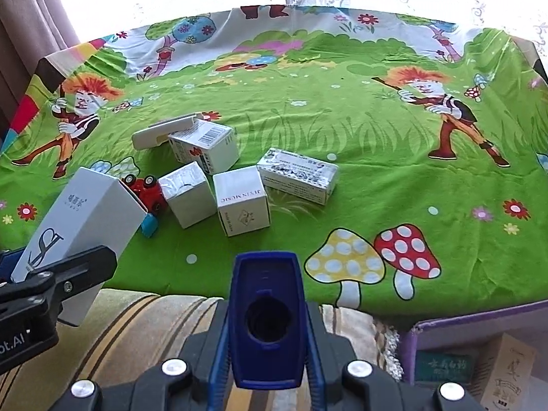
Question: For my lab report, what is the width of the plain white box at pixel (243, 204) in metres? A rough figure will do.
Answer: About 0.04 m.

